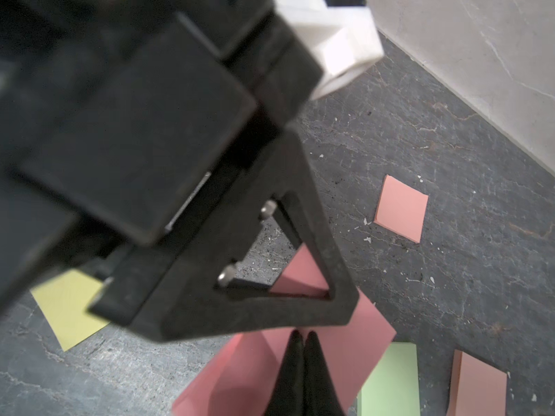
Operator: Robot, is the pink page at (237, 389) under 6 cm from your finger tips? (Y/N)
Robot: Y
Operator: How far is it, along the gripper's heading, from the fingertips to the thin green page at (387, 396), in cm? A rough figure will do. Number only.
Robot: 9
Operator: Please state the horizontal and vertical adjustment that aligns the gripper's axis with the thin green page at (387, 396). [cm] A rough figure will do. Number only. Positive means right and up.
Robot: (9, -22)
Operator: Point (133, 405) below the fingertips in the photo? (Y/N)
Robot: Y
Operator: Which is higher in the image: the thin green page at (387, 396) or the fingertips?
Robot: the fingertips
